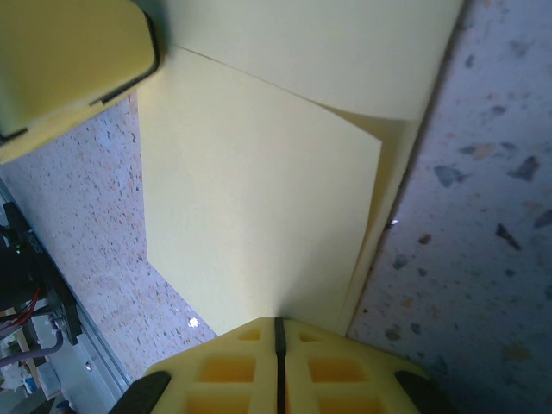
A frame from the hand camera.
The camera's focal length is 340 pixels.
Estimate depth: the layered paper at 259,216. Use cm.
Roughly 8.7 centimetres from the viewpoint.

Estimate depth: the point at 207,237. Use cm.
Roughly 10.8 centimetres from the viewpoint.

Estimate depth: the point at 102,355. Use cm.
Roughly 28.7 centimetres from the viewpoint.

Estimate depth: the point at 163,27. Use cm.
Roughly 9.1 centimetres from the viewpoint.

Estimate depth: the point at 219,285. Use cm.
Roughly 11.1 centimetres from the viewpoint.

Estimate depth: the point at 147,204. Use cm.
Roughly 13.4 centimetres from the viewpoint.

